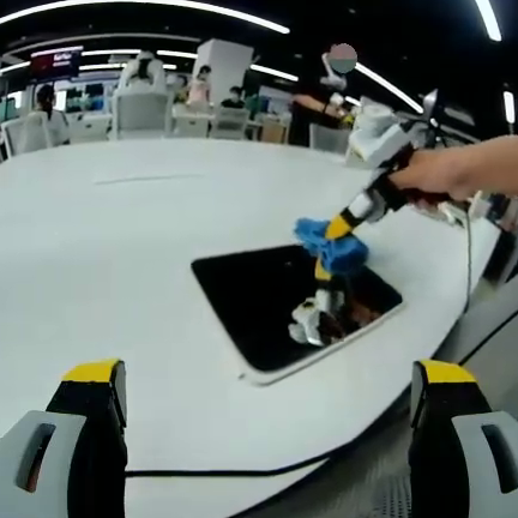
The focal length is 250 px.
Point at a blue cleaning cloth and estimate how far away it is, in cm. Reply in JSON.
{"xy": [345, 254], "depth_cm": 33.0}
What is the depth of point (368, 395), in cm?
17.8
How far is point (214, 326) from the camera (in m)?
0.220
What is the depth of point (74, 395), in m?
0.062
